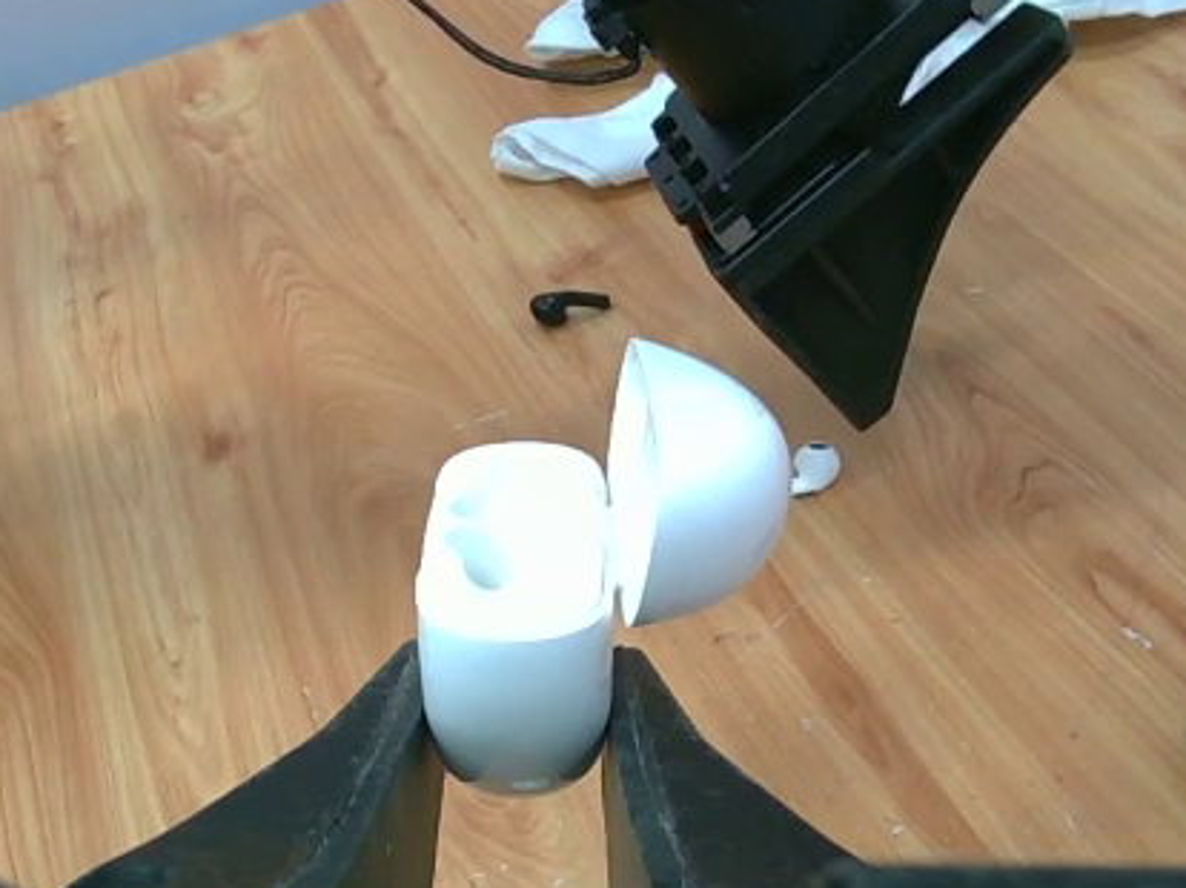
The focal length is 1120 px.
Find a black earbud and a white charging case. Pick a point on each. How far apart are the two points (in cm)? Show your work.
Black earbud: at (554, 305), depth ~ 44.9 cm
White charging case: at (534, 537), depth ~ 11.6 cm
Gap in the image plane ~ 9.1 cm
Depth gap = 44.9 - 11.6 = 33.3 cm
Total distance = sqrt(gap in the image plane**2 + depth gap**2) = sqrt(9.1**2 + 33.3**2) = 34.5 cm
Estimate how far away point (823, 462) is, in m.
0.385
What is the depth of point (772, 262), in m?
0.285
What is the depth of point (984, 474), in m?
0.378
